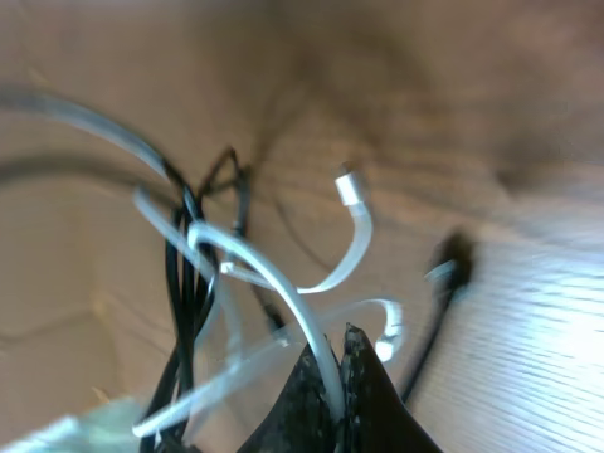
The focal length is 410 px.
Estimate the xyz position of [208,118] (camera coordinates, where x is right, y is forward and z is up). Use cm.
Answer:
(-7.7, 34.4, 8.9)

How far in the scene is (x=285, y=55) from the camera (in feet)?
0.831

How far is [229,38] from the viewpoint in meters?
0.294

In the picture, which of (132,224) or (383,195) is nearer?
(383,195)

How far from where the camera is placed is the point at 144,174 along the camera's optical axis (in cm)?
49.0

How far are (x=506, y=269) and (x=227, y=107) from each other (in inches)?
9.17

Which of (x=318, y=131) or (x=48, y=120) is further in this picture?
(x=48, y=120)

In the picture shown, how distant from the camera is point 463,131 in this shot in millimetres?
177

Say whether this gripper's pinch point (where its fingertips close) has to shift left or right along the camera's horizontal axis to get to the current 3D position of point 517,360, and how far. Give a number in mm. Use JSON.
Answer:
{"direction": "right", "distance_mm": 95}

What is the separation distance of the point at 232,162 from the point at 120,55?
0.761ft

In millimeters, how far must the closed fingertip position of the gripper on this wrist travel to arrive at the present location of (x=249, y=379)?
346

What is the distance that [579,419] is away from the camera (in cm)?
16.8

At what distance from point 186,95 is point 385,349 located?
0.269 metres

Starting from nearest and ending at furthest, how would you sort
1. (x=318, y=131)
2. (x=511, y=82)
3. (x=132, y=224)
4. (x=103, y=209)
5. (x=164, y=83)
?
1. (x=511, y=82)
2. (x=318, y=131)
3. (x=164, y=83)
4. (x=132, y=224)
5. (x=103, y=209)

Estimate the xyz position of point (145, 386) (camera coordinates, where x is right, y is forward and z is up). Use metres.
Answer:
(-0.286, 0.765, -0.294)

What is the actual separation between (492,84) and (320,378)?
144 millimetres

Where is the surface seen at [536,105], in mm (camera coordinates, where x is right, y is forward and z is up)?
(91, 151, 47)

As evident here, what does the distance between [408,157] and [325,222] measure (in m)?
0.079

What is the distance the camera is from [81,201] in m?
0.769

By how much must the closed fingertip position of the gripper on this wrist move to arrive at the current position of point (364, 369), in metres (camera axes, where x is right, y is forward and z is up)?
(0.006, -0.018, 0.007)

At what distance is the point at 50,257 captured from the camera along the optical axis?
0.816 metres

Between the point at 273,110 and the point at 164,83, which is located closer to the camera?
the point at 273,110

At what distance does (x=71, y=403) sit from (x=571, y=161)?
100.9cm

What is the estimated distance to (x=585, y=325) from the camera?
157mm

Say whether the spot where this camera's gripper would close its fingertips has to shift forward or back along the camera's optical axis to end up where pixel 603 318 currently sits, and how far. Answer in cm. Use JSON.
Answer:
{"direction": "forward", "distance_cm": 5.7}

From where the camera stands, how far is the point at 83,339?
871mm

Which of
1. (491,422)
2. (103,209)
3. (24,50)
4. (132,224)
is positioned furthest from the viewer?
(24,50)
